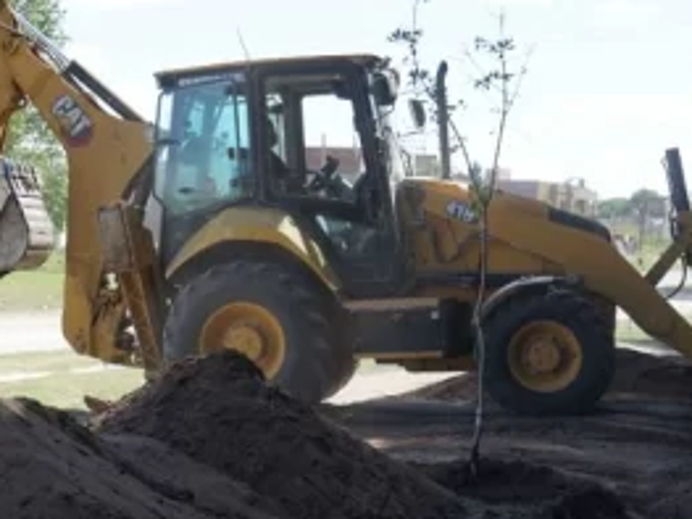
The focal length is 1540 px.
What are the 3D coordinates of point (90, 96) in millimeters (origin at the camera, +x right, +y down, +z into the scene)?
(-2550, -1640, 15359)

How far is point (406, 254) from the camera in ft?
51.7

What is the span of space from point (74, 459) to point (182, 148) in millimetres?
8212

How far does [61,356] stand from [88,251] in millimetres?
9034

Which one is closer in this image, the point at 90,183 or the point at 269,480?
the point at 269,480

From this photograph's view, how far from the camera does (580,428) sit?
15243 mm

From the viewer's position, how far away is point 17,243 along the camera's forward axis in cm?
1530

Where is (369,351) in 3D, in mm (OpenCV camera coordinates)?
(224, 914, 15454)

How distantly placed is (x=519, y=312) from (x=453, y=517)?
19.3 feet

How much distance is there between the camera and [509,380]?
1575cm

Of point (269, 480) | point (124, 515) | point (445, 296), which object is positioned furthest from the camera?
point (445, 296)

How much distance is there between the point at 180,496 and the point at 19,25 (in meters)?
8.51

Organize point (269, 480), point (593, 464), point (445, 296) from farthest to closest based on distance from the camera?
point (445, 296) > point (593, 464) > point (269, 480)

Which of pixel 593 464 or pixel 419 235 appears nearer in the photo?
pixel 593 464

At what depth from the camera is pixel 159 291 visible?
15.2 m

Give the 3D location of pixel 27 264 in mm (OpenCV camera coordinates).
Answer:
(-3243, 48, 15544)

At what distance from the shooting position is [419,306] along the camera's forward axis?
50.5 ft

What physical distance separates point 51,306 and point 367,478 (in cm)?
3395

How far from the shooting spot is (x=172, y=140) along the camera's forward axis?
50.8 feet

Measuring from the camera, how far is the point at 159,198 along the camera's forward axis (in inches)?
610

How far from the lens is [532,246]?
1607cm

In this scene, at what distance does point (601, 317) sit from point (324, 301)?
2.74m

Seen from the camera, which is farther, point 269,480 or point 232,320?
point 232,320
